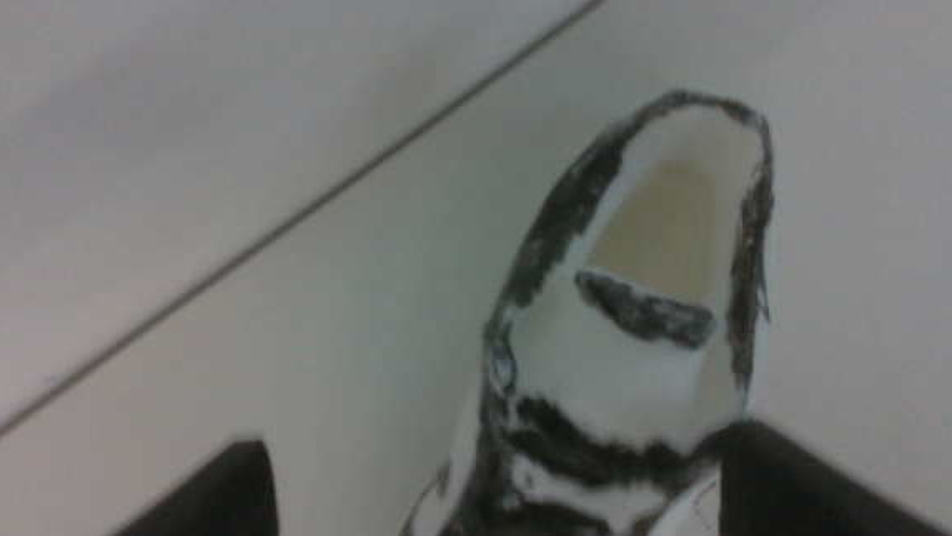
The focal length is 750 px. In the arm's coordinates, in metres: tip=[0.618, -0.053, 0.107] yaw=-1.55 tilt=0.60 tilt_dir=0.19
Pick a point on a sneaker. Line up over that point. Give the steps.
Sneaker: pixel (624, 333)
Where the gripper would land: (515, 482)
Error right in the picture ≈ 0.022 m
Error up in the picture ≈ 0.025 m
Picture right, in the arm's axes = (cos(yaw), sin(yaw)) = (cos(-1.55), sin(-1.55)) = (0.021, -1.000)
Picture up, in the arm's axes = (-sin(yaw), cos(yaw)) = (1.000, 0.021)
Move = error right · picture right + error up · picture up = 0.022 · (0.021, -1.000) + 0.025 · (1.000, 0.021) = (0.025, -0.021) m
Target = tip + move = (0.618, -0.053) + (0.025, -0.021) = (0.643, -0.074) m
Distance to move = √(0.025² + (-0.021)²) = 0.033 m
Lined up before moving (within 0.02 m)? 0.033 ≥ 0.02, so no
